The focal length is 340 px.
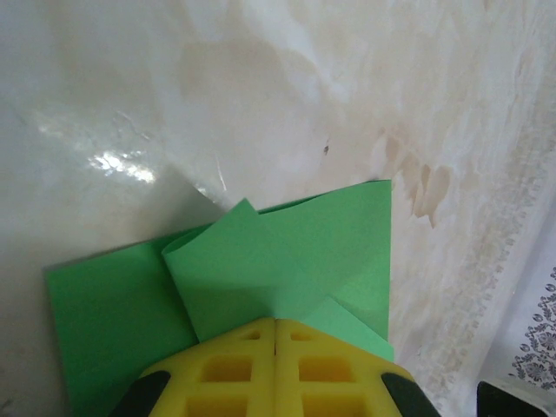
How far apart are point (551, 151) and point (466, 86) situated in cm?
34.0

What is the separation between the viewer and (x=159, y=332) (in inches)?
2.61

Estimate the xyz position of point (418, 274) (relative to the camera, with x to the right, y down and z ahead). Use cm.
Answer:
(7.5, 3.2, 17.4)

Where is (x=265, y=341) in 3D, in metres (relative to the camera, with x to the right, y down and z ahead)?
(-0.002, 0.029, 0.076)

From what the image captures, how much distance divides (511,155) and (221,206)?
0.258 metres

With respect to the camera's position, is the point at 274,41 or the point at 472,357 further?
the point at 472,357

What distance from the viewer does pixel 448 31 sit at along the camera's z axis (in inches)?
4.59

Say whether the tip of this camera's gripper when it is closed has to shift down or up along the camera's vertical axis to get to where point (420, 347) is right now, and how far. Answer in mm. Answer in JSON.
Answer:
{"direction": "down", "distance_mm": 57}

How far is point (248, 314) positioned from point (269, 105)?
48 millimetres

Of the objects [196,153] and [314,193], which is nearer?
[196,153]

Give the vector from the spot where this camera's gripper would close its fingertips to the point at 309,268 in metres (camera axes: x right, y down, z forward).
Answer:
(0.010, -0.018, 0.001)

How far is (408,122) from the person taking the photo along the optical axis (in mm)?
116

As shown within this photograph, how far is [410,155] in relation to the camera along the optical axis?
125mm

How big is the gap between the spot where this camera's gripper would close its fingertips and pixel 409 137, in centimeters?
8.1

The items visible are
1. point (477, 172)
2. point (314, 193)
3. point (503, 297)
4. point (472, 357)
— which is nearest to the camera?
point (314, 193)

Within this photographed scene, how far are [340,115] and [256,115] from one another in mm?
29

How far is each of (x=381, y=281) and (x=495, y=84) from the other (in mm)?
120

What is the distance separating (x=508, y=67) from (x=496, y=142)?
0.045 m

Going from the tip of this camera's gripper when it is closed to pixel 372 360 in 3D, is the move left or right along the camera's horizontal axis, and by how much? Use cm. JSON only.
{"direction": "right", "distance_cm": 1.9}

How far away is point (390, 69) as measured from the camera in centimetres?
9.8

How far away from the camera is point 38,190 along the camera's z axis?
46 millimetres

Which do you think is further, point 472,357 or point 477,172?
point 472,357

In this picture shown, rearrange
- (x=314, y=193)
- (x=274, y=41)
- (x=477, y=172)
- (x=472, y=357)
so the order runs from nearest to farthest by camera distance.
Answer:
(x=274, y=41) < (x=314, y=193) < (x=477, y=172) < (x=472, y=357)

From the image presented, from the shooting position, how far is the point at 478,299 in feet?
1.110

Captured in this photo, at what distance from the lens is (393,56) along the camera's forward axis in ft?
0.318

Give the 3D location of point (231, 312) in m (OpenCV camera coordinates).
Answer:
(-0.009, 0.023, 0.077)

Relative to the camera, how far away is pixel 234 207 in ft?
0.234
